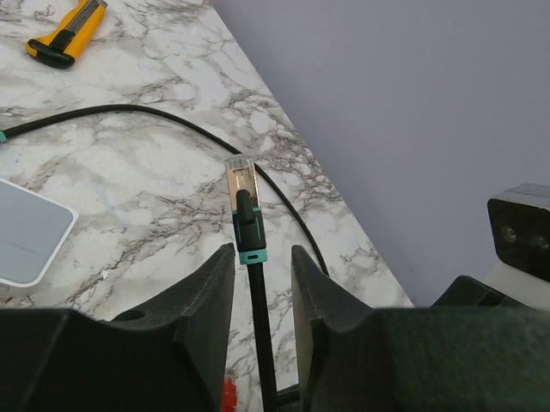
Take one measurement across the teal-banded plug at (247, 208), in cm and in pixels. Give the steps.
True size ≈ 1.1 cm
Opposite edges: (232, 211), (259, 207)
Size in pixels = √((259 − 232)² + (211 − 207)²) = 27 px
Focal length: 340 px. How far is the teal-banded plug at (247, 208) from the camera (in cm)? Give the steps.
Distance from the camera = focal length × true size ÷ size in pixels = 340 × 1.1 ÷ 27 = 13.9 cm
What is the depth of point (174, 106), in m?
0.420
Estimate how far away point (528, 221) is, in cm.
16.3
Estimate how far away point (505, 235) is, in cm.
17.8
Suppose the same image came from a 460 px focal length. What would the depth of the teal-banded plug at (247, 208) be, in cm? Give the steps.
Distance from the camera = focal length × true size ÷ size in pixels = 460 × 1.1 ÷ 27 = 18.7 cm
